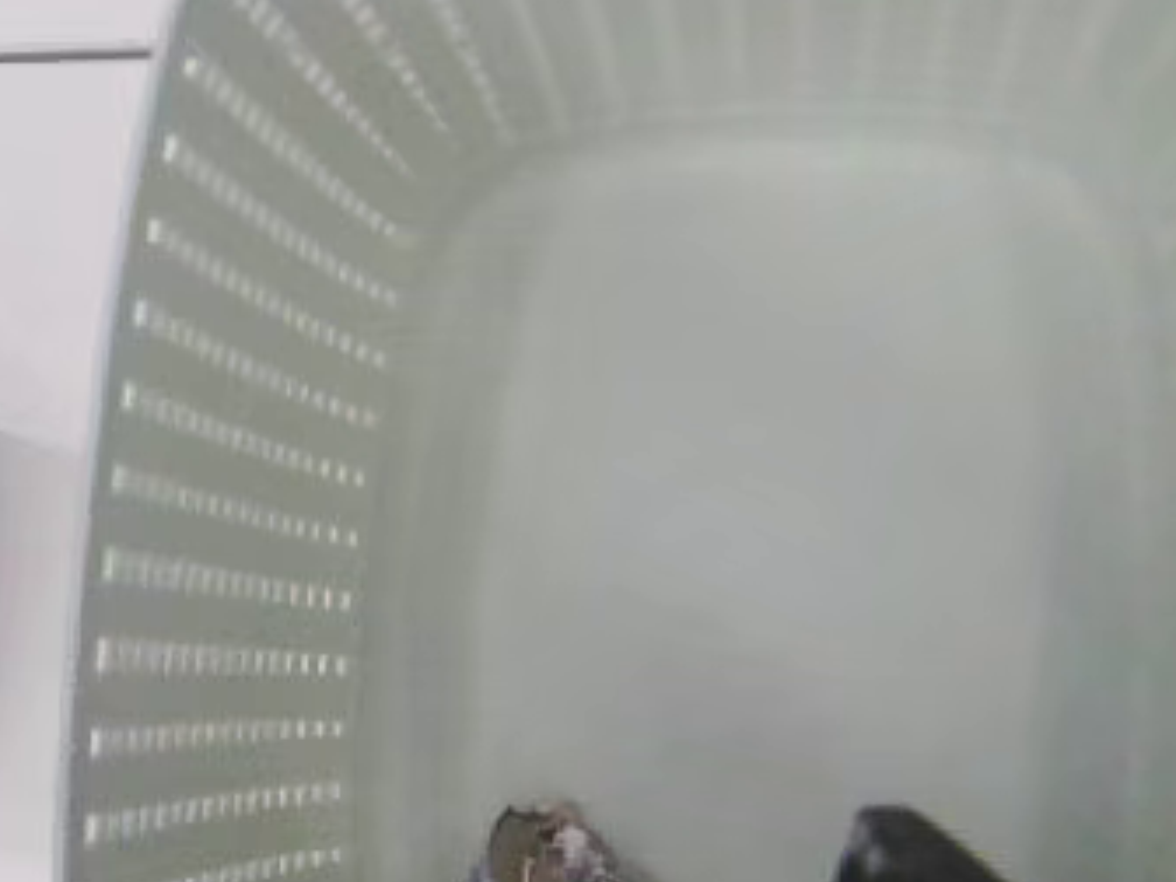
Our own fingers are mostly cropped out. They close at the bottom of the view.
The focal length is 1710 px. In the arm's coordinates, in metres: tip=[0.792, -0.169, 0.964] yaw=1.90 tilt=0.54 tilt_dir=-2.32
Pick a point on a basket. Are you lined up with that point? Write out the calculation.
Basket: pixel (225, 638)
Where the gripper would land: (645, 701)
Error right in the picture ≈ -0.056 m
Error up in the picture ≈ 0.012 m
Picture right, in the arm's axes = (cos(yaw), sin(yaw)) = (cos(1.90), sin(1.90)) = (-0.323, 0.946)
Picture up, in the arm's axes = (-sin(yaw), cos(yaw)) = (-0.946, -0.323)
Move = error right × picture right + error up × picture up = -0.056 × (-0.323, 0.946) + 0.012 × (-0.946, -0.323) = (0.007, -0.057) m
New position = tip + move = (0.792, -0.169) + (0.007, -0.057) = (0.799, -0.226) m
Length of the move = √(0.007² + (-0.057)²) = 0.057 m
Lined up (within 0.02 m)? 0.057 ≥ 0.02, so no
